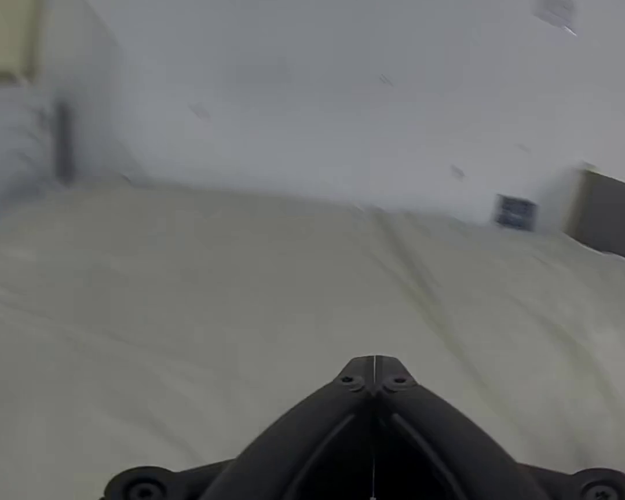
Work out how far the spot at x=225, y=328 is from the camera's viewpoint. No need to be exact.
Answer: 52 cm
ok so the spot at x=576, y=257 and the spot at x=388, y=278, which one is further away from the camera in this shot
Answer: the spot at x=576, y=257
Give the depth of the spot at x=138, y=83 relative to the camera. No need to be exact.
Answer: 112 cm
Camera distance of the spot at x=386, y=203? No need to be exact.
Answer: 119 cm
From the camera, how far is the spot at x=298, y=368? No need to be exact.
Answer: 46 cm
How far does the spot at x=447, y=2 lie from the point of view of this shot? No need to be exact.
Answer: 88 cm
